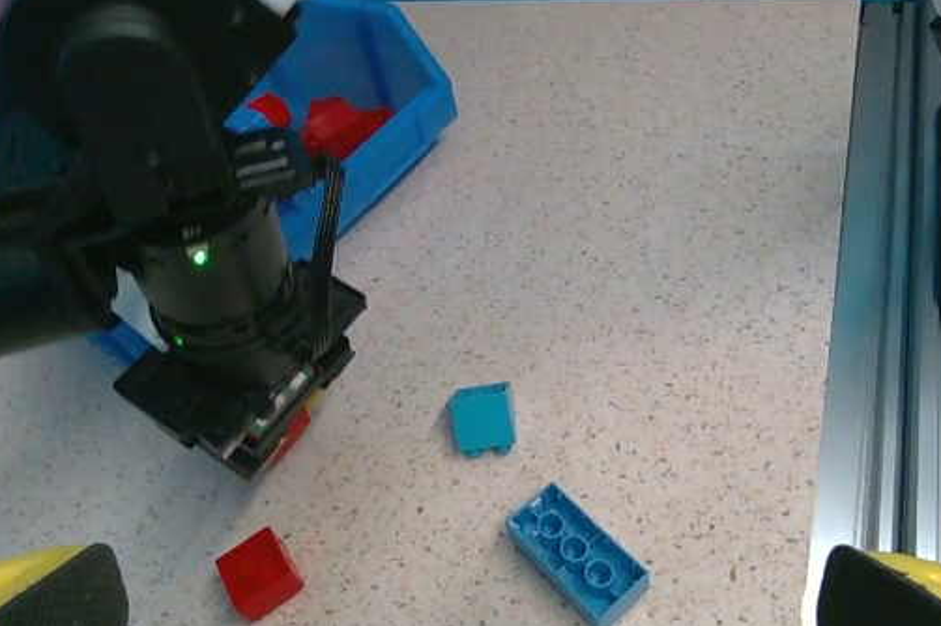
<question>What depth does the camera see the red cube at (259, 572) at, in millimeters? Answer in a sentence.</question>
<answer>From where the picture was taken, the red cube at (259, 572) is about 357 millimeters away.</answer>
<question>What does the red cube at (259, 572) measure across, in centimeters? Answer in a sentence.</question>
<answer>The real width of the red cube at (259, 572) is roughly 3.3 centimeters.</answer>
